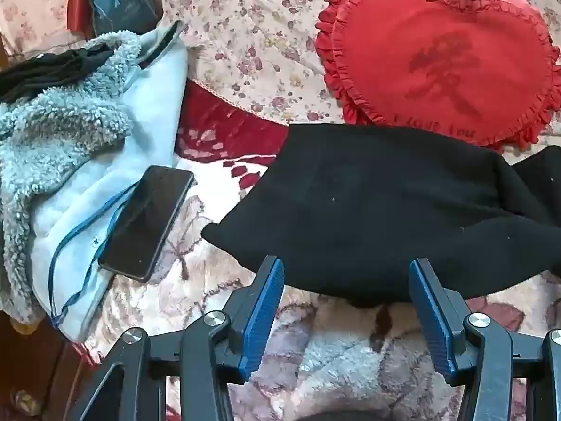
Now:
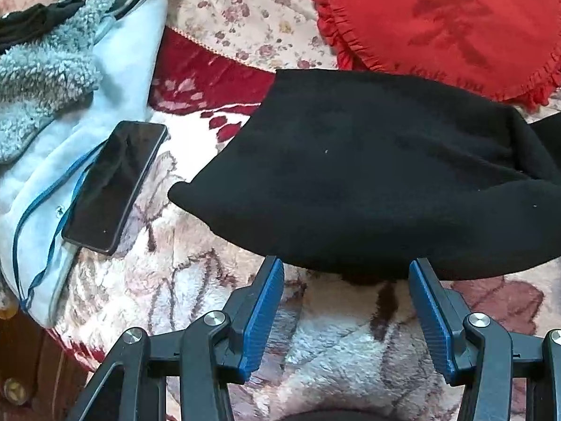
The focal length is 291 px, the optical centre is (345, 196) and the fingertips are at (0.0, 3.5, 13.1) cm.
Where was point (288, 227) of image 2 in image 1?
[303, 262]
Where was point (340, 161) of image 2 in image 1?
[349, 208]
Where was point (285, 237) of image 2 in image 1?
[301, 269]
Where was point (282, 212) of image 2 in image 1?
[298, 250]
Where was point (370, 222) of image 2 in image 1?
[369, 258]
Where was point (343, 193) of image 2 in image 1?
[352, 234]
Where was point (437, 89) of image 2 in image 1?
[432, 140]
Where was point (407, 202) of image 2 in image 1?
[402, 242]
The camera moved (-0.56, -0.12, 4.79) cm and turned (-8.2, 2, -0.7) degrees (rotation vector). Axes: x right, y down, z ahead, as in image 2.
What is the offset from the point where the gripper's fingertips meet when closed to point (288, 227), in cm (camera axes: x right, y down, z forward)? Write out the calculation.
Same point in image 1: (303, 262)
Lens distortion: small
With the camera's turn undone = (303, 262) rotated by (8.2, -2, 0.7) degrees = (293, 219)
Disparity in y = 219 − 227 = -8 px, too small to triangulate
Estimated depth ≈ 18.3 cm
Right of the camera = (x − centre x) × depth / focal length = (288 − 345) × 18.3 / 291 = -3.6 cm
Down from the camera = (y − centre y) × depth / focal length = (227 − 196) × 18.3 / 291 = 1.9 cm
From the fingertips = (right, down, depth) − fingertips = (-3.6, 1.9, 18.3) − (0.0, 3.5, 13.1) = (-3.6, -1.6, 5.2) cm
If I closed now, would that point be between the fingertips? no
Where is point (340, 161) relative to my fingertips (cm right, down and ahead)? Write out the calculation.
Same point in image 1: (349, 208)
Lens distortion: small
With the camera's turn undone = (349, 208) rotated by (8.2, -2, 0.7) degrees = (339, 166)
Disparity in y = 166 − 161 = 5 px, too small to triangulate
Estimated depth ≈ 24.1 cm
Right of the camera = (x − centre x) × depth / focal length = (340 − 345) × 24.1 / 291 = -0.4 cm
Down from the camera = (y − centre y) × depth / focal length = (161 − 196) × 24.1 / 291 = -2.9 cm
From the fingertips = (right, down, depth) − fingertips = (-0.4, -2.9, 24.1) − (0.0, 3.5, 13.1) = (-0.4, -6.4, 11.0) cm
If I closed now, would that point be between the fingertips? no
